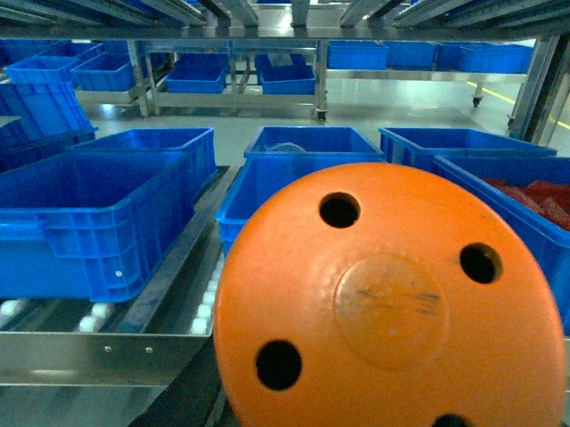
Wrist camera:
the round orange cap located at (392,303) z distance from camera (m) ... 0.075
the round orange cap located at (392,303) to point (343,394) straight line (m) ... 0.021
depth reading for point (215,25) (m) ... 1.081
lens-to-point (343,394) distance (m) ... 0.070
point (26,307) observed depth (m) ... 0.582
